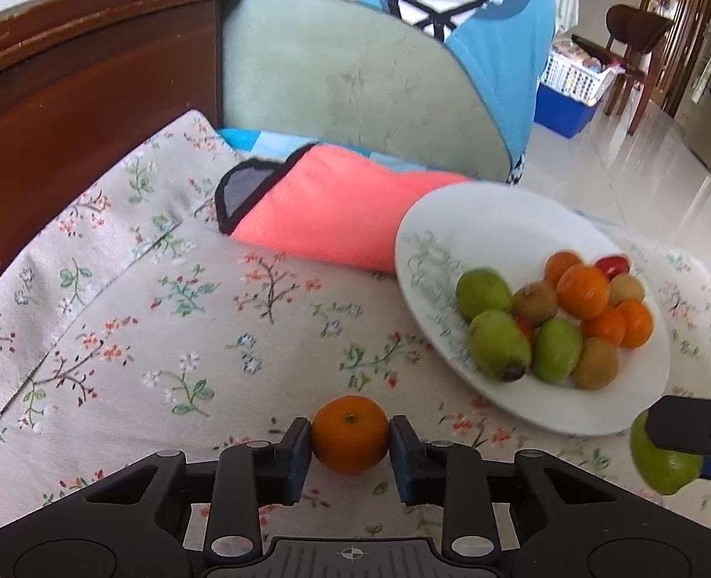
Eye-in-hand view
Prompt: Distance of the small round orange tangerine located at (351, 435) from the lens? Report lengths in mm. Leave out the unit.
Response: 128

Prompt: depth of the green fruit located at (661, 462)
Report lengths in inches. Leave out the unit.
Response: 4.1

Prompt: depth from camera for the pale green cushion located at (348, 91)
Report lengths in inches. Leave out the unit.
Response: 14.7

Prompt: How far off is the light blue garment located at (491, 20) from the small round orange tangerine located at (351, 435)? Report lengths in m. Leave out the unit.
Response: 0.345

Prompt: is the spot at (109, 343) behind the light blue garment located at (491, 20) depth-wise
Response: No

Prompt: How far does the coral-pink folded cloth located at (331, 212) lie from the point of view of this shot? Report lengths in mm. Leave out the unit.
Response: 258

